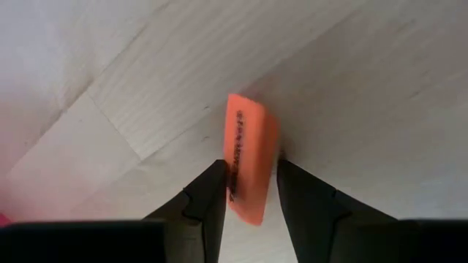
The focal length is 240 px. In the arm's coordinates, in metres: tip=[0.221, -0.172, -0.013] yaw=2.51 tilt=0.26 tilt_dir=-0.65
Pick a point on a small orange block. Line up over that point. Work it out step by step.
Small orange block: at (248, 165)
Going straight down, the gripper lands at: (256, 170)
Gap right in the picture ≈ -0.001 m
Gap up in the picture ≈ 0.009 m
Picture right, in the arm's axes = (cos(yaw), sin(yaw)) = (cos(2.51), sin(2.51)) = (-0.807, 0.590)
Picture up, in the arm's axes = (-sin(yaw), cos(yaw)) = (-0.590, -0.807)
Move = gap right · picture right + gap up · picture up = -0.001 · (-0.807, 0.590) + 0.009 · (-0.590, -0.807) = (-0.005, -0.008) m
Target = tip + move = (0.221, -0.172) + (-0.005, -0.008) = (0.216, -0.180) m
Length of the move = √((-0.005)² + (-0.008)²) = 0.009 m
Lined up already (within 0.02 m)? 0.009 < 0.02, so yes
